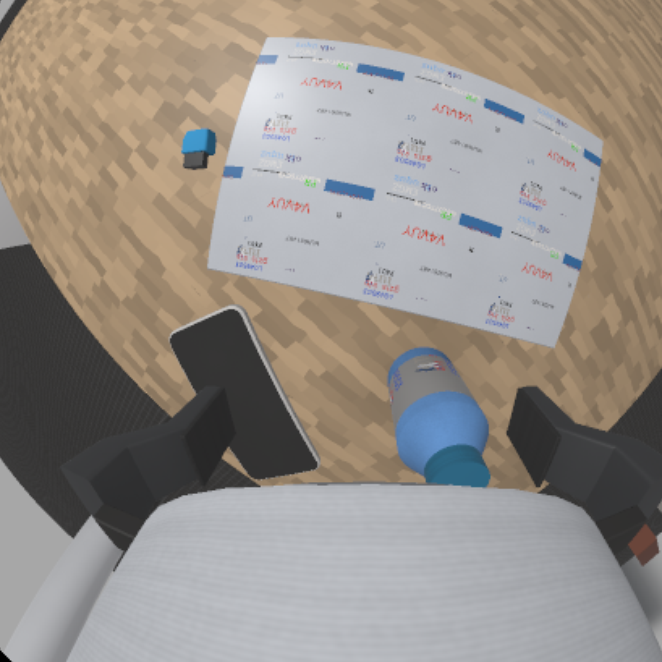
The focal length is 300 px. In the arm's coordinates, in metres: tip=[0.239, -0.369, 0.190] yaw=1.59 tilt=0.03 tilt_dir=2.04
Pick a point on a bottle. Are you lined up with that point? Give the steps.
Bottle: at (437, 420)
Spot straight below the gripper: (366, 318)
Gap right in the picture ≈ 0.033 m
Gap up in the picture ≈ -0.029 m
Picture right, in the arm's axes = (cos(yaw), sin(yaw)) = (cos(1.59), sin(1.59)) = (-0.019, 1.000)
Picture up, in the arm's axes = (-sin(yaw), cos(yaw)) = (-1.000, -0.019)
Move = gap right * picture right + gap up * picture up = 0.033 * (-0.019, 1.000) + (-0.029) * (-1.000, -0.019) = (0.028, 0.034) m
New position = tip + move = (0.239, -0.369) + (0.028, 0.034) = (0.267, -0.335) m
Length of the move = sqrt(0.028^2 + 0.034^2) = 0.044 m
Lined up (within 0.02 m)? 0.044 >= 0.02, so no
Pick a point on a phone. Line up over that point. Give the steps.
Phone: at (250, 389)
Spot straight below the gripper: (366, 318)
Gap right in the picture ≈ -0.091 m
Gap up in the picture ≈ -0.054 m
Picture right, in the arm's axes = (cos(yaw), sin(yaw)) = (cos(1.59), sin(1.59)) = (-0.019, 1.000)
Picture up, in the arm's axes = (-sin(yaw), cos(yaw)) = (-1.000, -0.019)
Move = gap right * picture right + gap up * picture up = -0.091 * (-0.019, 1.000) + (-0.054) * (-1.000, -0.019) = (0.056, -0.090) m
New position = tip + move = (0.239, -0.369) + (0.056, -0.090) = (0.295, -0.459) m
Length of the move = sqrt(0.056^2 + (-0.090)^2) = 0.106 m
Lined up before moving (within 0.02 m)? 0.106 >= 0.02, so no
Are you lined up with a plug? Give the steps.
Plug: at (198, 148)
Spot straight below the gripper: (366, 318)
Gap right in the picture ≈ -0.115 m
Gap up in the picture ≈ 0.126 m
Picture right, in the arm's axes = (cos(yaw), sin(yaw)) = (cos(1.59), sin(1.59)) = (-0.019, 1.000)
Picture up, in the arm's axes = (-sin(yaw), cos(yaw)) = (-1.000, -0.019)
Move = gap right * picture right + gap up * picture up = -0.115 * (-0.019, 1.000) + 0.126 * (-1.000, -0.019) = (-0.124, -0.117) m
New position = tip + move = (0.239, -0.369) + (-0.124, -0.117) = (0.115, -0.486) m
Length of the move = sqrt((-0.124)^2 + (-0.117)^2) = 0.170 m
Lined up (within 0.02 m)? 0.170 >= 0.02, so no
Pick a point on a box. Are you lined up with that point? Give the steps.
Box: at (407, 188)
Spot straight below the gripper: (366, 318)
Gap right in the picture ≈ 0.021 m
Gap up in the picture ≈ 0.083 m
Picture right, in the arm's axes = (cos(yaw), sin(yaw)) = (cos(1.59), sin(1.59)) = (-0.019, 1.000)
Picture up, in the arm's axes = (-sin(yaw), cos(yaw)) = (-1.000, -0.019)
Move = gap right * picture right + gap up * picture up = 0.021 * (-0.019, 1.000) + 0.083 * (-1.000, -0.019) = (-0.083, 0.019) m
New position = tip + move = (0.239, -0.369) + (-0.083, 0.019) = (0.156, -0.350) m
Length of the move = sqrt((-0.083)^2 + 0.019^2) = 0.085 m
Lined up (within 0.02 m)? 0.085 >= 0.02, so no
